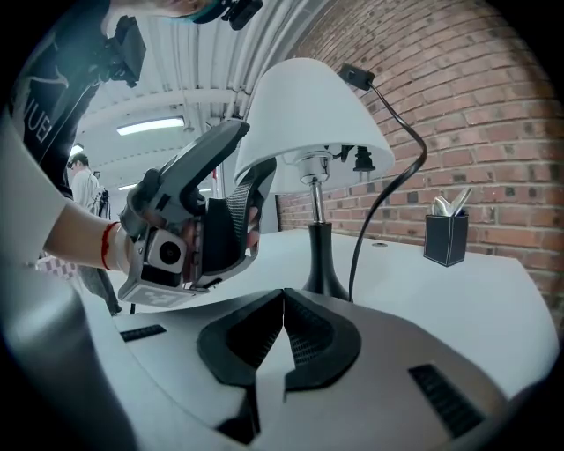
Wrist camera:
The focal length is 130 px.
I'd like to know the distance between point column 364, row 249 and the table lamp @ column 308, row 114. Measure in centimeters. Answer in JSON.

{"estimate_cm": 47.0}

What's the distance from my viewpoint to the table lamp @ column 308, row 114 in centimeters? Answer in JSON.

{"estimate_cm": 8.7}

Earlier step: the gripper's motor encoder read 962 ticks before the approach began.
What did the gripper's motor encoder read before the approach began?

The gripper's motor encoder read 962 ticks.

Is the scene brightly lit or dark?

Bright

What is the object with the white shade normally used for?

It is normally used to light up a room or desk.

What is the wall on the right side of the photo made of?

Red brick

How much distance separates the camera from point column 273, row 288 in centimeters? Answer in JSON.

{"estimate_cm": 27.0}

